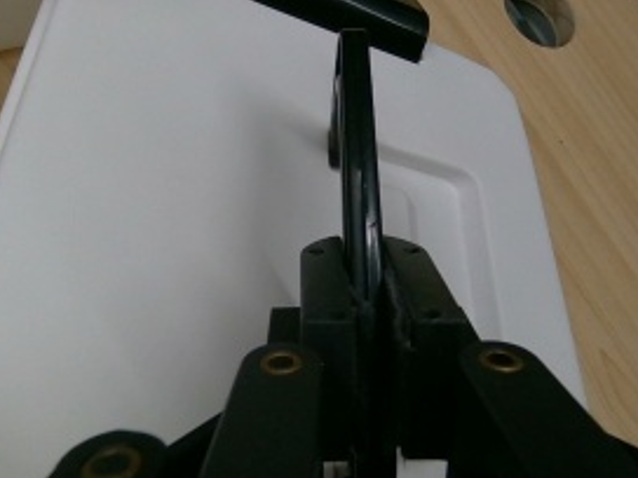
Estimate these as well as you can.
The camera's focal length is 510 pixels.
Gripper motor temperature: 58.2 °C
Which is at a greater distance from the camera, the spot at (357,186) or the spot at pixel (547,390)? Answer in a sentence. I'd go with the spot at (357,186).
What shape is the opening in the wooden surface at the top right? Round.
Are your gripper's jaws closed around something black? Yes, they are.
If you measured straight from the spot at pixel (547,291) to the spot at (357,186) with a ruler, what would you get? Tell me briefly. About 7.0 inches apart.
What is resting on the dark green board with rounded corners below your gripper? The board is white, not dark green.
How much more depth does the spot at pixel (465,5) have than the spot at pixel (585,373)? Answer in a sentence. I'd say 1.9 inches.
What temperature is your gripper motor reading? 58.2 °C
